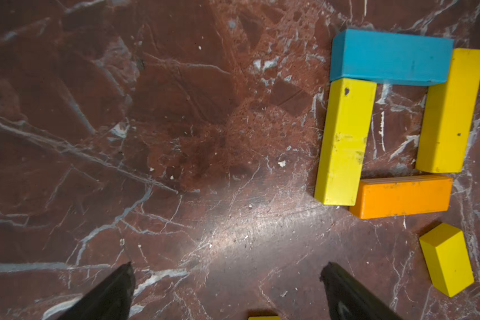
in-plane offset from the tool axis to the yellow side block seen at x=351, y=97: Right: 90 mm; up: 67 mm
end effector lateral offset to the orange block seen at x=393, y=196: Right: 137 mm
lateral correction for the blue block seen at x=385, y=58: Right
EE vertical move in image to aim at the blue block seen at x=385, y=58: Up
the yellow side block seen at x=351, y=97 distance from lens: 139 mm
the orange block seen at x=393, y=196 depth along approach from the jaw tips: 68 mm
